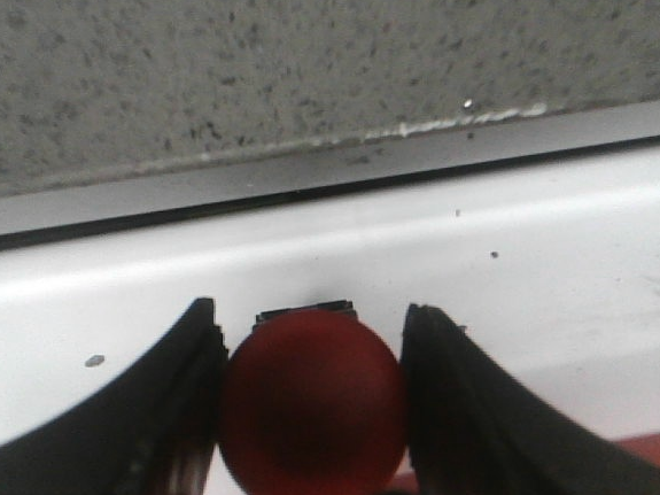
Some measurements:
Could you work out the distance between the surface at x=63, y=258 and the surface at x=250, y=383? I need it in inches. Format: JSON
Answer: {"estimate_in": 6.3}
Now determine: the surface at x=474, y=89 or the surface at x=63, y=258, which is farther from the camera? Format: JSON
Answer: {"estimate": "surface at x=63, y=258"}
Estimate the distance from the camera to the surface at x=250, y=383. I need it in inches. Format: JSON
Answer: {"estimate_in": 4.2}
